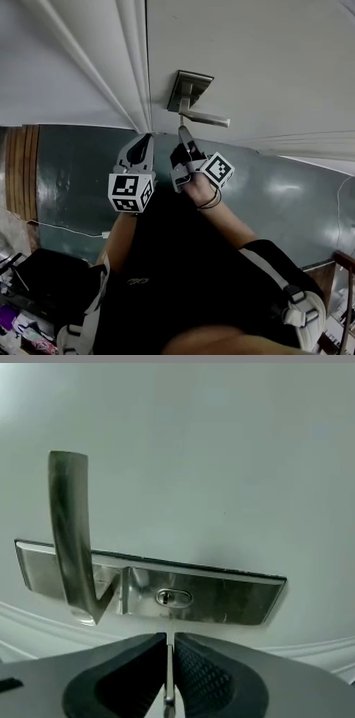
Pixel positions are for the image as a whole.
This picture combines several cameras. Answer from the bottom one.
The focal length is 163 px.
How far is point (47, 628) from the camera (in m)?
0.212
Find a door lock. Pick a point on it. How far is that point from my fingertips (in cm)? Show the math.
Where the fingertips would meet: at (162, 632), depth: about 10.7 cm
Door lock: at (174, 599), depth: about 17.0 cm
Forward = object depth - fingertip depth = 17.0 - 10.7 = 6.3 cm
Right of the fingertips: about 1.0 cm
Down from the fingertips: about -0.6 cm
Straight-line distance = sqrt(forward^2 + right^2 + down^2) = sqrt(6.3^2 + 1.0^2 + (-0.6)^2) = 6.4 cm
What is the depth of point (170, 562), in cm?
16.3
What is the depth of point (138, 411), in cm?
10.9
